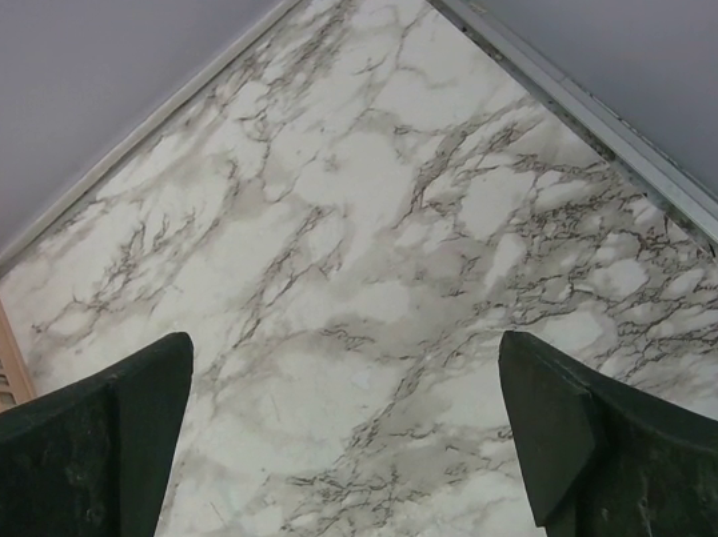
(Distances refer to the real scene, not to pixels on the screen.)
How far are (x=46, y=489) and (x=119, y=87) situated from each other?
491mm

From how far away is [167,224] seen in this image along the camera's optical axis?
469mm

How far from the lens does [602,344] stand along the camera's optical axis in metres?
0.307

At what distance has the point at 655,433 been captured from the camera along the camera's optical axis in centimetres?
7.3

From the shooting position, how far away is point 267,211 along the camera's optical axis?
0.430 metres

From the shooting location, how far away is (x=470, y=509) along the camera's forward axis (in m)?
0.306

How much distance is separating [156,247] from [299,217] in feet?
0.468

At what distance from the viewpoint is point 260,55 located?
488 millimetres

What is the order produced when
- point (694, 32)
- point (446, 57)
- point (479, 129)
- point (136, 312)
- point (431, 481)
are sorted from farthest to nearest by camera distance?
point (136, 312) → point (446, 57) → point (479, 129) → point (431, 481) → point (694, 32)

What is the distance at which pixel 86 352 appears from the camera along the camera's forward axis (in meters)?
0.460

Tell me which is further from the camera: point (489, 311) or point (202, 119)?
point (202, 119)

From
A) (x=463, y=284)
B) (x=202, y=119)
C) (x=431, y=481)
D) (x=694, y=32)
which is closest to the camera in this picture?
(x=694, y=32)

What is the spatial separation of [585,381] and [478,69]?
1.128 ft

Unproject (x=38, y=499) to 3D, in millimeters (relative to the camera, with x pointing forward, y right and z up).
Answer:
(78, -48, -35)

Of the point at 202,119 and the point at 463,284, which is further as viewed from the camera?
the point at 202,119

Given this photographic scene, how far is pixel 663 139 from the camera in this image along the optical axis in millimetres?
327

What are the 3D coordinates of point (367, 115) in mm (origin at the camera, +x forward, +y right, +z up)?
(421, 7, 122)

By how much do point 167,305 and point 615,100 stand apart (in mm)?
373

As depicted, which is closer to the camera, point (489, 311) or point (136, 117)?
point (489, 311)

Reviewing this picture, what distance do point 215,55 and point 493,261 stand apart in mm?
344

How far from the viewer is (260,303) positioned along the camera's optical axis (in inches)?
15.97

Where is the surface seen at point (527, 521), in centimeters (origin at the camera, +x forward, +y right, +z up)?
(29.3, 9.6, -14.5)

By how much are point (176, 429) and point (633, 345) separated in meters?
0.264
